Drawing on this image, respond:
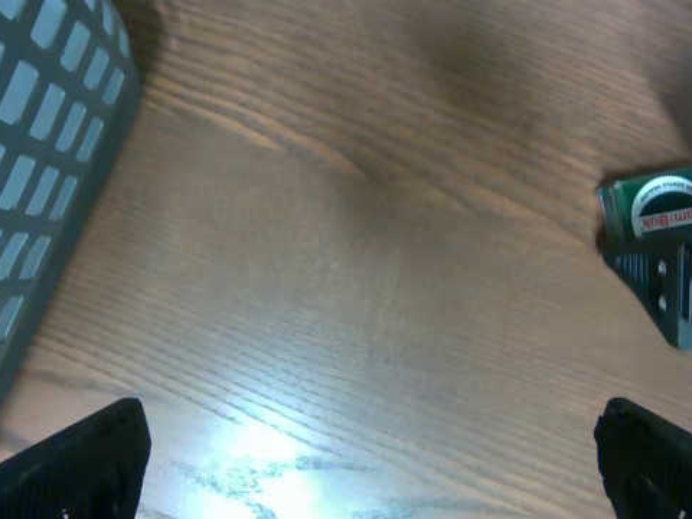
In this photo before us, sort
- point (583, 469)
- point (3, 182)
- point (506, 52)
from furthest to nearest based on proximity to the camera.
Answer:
point (506, 52), point (583, 469), point (3, 182)

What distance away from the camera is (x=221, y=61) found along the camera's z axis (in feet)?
1.088

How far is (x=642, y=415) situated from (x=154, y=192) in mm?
314

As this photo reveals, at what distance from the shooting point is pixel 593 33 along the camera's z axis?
0.329m

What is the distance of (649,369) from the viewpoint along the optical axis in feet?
1.014

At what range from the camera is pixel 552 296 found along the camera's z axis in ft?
1.031

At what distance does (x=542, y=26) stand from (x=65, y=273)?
14.76 inches

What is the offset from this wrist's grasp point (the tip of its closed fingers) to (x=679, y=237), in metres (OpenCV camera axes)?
(0.163, -0.045, 0.130)

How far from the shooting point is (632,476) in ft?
0.264

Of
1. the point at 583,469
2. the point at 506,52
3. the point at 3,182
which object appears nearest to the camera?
the point at 3,182

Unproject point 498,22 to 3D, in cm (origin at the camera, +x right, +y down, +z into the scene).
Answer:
(11.0, -17.1, 33.1)

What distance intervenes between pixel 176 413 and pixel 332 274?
5.39 inches

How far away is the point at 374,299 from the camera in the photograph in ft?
1.037

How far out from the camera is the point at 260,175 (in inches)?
12.77

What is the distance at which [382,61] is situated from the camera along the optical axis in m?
0.330

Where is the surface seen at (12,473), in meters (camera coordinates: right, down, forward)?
(-0.046, 0.029, 0.066)

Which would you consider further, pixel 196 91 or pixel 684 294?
pixel 196 91

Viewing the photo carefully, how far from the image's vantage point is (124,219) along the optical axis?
323 millimetres

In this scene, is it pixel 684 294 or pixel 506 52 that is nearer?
pixel 684 294

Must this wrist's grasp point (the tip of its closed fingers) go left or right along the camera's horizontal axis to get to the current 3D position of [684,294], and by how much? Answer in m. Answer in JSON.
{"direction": "right", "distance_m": 0.167}

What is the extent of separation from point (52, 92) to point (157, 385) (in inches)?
7.28

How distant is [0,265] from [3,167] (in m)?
0.056

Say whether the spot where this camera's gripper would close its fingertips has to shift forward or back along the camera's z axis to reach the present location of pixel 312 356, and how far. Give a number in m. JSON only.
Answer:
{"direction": "forward", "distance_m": 0.219}

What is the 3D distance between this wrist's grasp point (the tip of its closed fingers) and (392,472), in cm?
23.8

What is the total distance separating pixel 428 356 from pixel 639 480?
23.6 cm

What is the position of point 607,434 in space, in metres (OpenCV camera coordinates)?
(0.052, 0.035, 0.089)

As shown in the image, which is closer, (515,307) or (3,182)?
(3,182)
